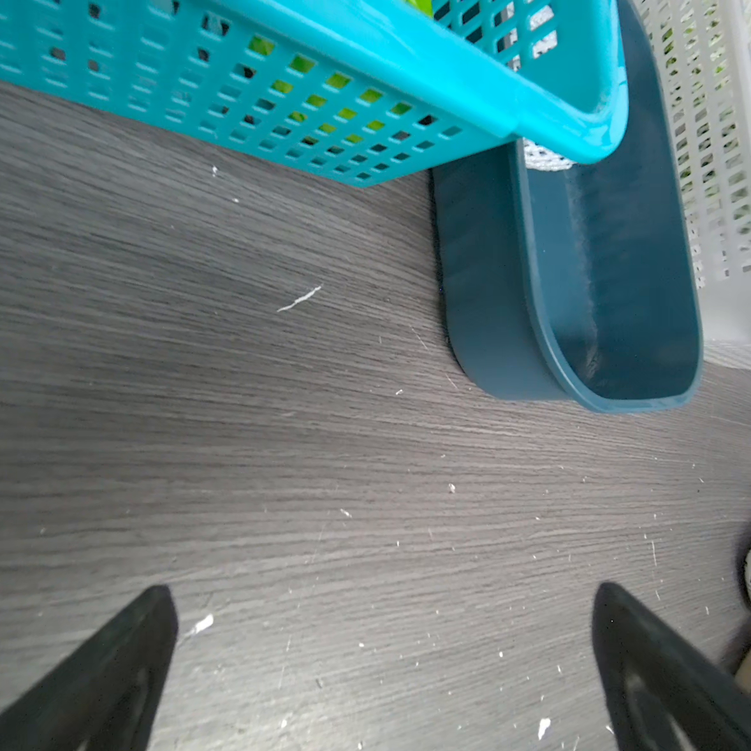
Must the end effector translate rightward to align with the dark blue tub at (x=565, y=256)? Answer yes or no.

yes

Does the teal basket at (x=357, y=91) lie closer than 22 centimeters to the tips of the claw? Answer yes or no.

yes

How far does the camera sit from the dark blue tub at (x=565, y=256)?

around 29.5 centimeters

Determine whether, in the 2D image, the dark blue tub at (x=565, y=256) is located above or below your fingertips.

above

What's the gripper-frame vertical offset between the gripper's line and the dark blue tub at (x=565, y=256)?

up by 1.9 centimeters

